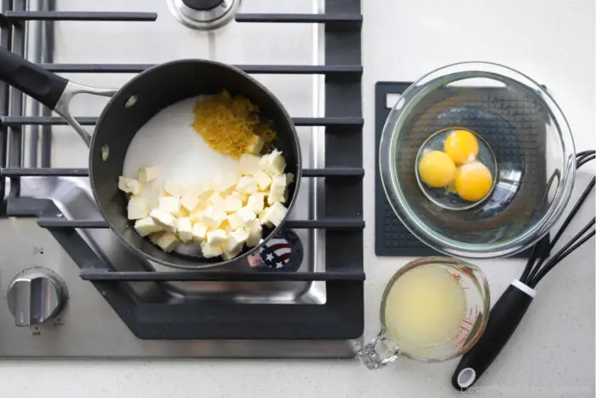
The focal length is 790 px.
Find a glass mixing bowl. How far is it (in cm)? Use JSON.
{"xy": [510, 144], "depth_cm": 77.4}
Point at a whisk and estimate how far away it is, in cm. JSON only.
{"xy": [521, 293], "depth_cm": 75.7}
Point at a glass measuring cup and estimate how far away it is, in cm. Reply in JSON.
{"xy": [430, 313], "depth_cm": 74.0}
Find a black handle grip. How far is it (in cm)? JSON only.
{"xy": [492, 336], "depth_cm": 75.4}
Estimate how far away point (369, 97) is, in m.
0.786
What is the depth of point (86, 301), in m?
0.758
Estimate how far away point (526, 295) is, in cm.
75.7
